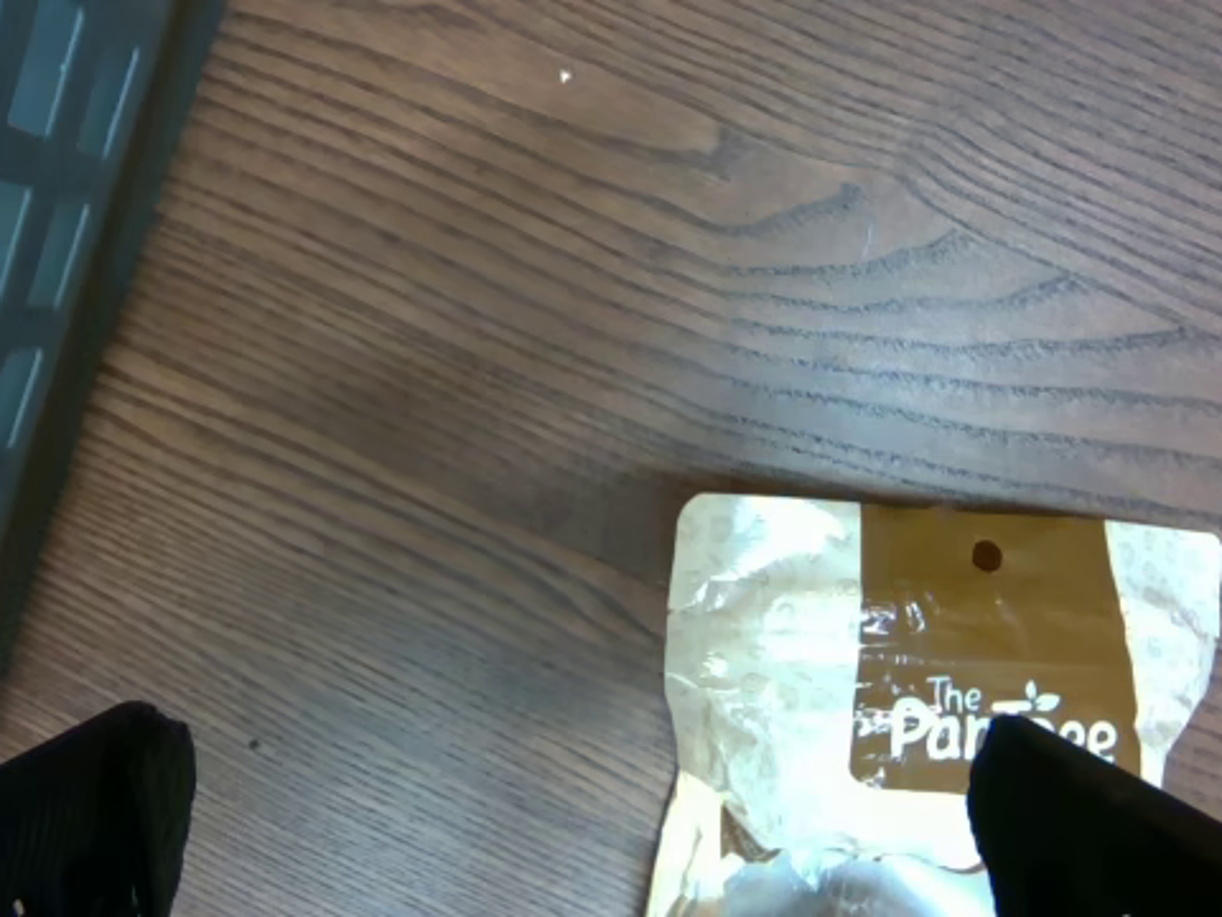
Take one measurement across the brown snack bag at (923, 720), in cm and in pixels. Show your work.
Real span ≈ 12.6 cm
Edge pixels: (672, 704), (1177, 738)
Span in pixels = √((1177 − 672)² + (738 − 704)²) = 506 px
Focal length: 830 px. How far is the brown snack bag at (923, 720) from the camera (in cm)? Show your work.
Distance from the camera = focal length × real span / span in pixels = 830 × 12.6 / 506 = 20.7 cm
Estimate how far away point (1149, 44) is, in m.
0.210
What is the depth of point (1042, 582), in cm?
19.9
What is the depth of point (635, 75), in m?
0.221
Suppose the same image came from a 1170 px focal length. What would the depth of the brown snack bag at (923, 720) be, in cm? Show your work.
Distance from the camera = focal length × real span / span in pixels = 1170 × 12.6 / 506 = 29.1 cm
